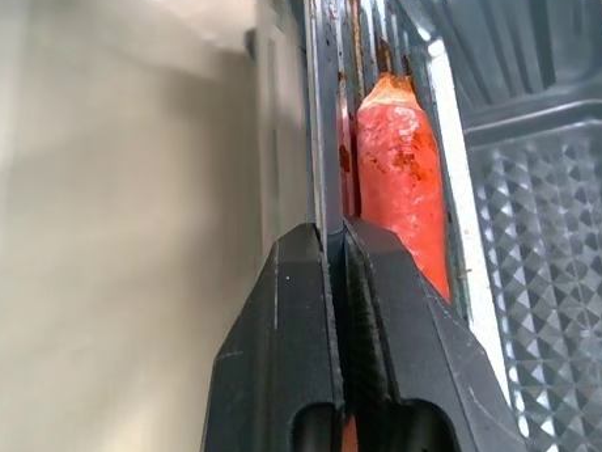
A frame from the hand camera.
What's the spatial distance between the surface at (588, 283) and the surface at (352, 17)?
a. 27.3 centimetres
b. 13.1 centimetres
a

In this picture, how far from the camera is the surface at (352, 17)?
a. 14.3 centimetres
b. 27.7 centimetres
a

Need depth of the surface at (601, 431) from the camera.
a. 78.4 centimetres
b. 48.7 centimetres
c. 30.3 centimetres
c

